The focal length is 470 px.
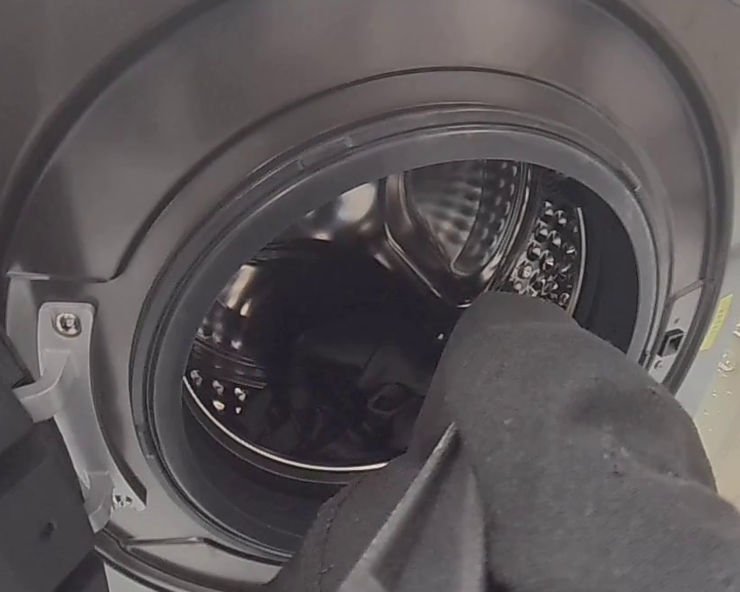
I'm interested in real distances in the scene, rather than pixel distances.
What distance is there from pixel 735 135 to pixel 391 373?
33.6 centimetres

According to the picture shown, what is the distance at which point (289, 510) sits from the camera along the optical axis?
1.070 feet

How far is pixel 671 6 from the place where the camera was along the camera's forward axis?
0.538ft

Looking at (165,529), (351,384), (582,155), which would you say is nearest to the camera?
(582,155)

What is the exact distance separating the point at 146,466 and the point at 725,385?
2.336 ft

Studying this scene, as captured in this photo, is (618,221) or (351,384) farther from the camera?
(351,384)

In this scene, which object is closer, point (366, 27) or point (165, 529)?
point (366, 27)

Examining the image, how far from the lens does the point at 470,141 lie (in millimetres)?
184

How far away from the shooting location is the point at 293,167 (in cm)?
17.4

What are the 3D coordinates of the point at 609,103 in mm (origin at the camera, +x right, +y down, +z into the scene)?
(116, -92, 194)

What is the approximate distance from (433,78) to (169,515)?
27.0cm

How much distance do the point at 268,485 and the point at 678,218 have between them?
329 mm

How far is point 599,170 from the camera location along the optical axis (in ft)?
0.690

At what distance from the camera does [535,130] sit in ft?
0.623

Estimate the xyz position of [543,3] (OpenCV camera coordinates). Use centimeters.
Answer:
(6.8, -12.0, 15.6)

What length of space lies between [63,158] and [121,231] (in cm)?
3.4

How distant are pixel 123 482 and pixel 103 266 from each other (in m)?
0.123

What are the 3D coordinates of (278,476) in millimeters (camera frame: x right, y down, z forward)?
(-69, 132, 348)

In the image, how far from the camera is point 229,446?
325 millimetres

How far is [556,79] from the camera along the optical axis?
18.1 cm

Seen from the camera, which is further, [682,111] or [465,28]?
[682,111]

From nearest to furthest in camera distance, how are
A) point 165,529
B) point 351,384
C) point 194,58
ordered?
point 194,58 < point 165,529 < point 351,384

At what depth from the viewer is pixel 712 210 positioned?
25.5 cm
